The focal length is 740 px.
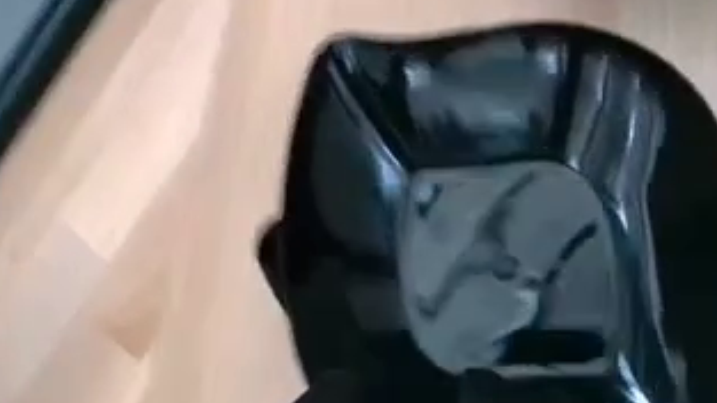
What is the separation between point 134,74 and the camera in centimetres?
40.1

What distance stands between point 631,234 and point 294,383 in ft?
0.319

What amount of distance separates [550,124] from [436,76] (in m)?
0.023

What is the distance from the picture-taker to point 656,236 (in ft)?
0.414

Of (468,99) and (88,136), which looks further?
(88,136)

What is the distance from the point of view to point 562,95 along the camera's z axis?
133 millimetres

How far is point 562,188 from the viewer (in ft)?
0.426

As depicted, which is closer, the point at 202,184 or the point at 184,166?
the point at 202,184

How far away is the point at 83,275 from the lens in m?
0.381

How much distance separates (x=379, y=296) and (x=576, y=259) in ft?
0.113

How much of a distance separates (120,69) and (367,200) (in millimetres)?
304

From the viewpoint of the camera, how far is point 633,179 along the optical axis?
12.8cm

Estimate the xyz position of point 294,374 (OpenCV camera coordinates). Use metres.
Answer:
(-0.017, 0.045, 0.189)

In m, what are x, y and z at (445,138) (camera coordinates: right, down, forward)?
(0.015, -0.011, 0.137)

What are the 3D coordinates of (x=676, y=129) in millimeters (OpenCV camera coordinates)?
(53, -12, 130)

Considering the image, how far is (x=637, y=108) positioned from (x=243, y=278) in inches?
4.36

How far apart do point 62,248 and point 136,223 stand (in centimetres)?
4.5

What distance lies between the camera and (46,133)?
0.406 metres

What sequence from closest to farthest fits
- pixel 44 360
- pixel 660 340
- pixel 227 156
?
pixel 660 340 → pixel 227 156 → pixel 44 360

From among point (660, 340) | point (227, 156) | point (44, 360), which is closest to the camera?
point (660, 340)

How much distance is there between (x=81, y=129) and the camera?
40.1 centimetres

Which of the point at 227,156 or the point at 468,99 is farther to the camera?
the point at 227,156

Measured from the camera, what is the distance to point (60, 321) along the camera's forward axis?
378 mm
